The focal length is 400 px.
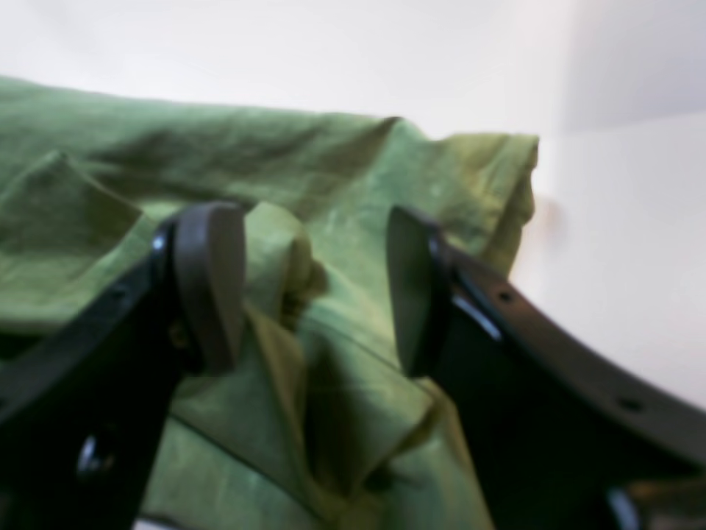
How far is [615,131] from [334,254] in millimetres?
172

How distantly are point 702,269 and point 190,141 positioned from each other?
0.24m

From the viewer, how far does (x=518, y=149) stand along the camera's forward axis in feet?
0.55

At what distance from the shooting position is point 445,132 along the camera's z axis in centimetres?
21.1

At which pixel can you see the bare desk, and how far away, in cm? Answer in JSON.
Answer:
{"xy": [667, 258], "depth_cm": 20.1}

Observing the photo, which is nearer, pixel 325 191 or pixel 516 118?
pixel 325 191

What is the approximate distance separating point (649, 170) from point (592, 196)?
0.04 meters

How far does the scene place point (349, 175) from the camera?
166 millimetres

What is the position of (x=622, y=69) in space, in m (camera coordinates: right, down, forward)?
(0.150, -0.110, 0.240)

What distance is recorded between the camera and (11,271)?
135 millimetres

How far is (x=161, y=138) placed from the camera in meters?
0.16

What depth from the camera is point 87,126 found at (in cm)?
15.7

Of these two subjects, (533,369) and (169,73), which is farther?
(169,73)

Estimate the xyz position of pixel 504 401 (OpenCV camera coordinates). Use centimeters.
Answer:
(2.6, 2.4, 7.4)

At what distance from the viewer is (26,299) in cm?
13.1

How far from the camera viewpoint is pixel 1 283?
133mm

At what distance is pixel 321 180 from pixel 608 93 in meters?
0.18

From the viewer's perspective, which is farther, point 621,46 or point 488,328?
point 621,46
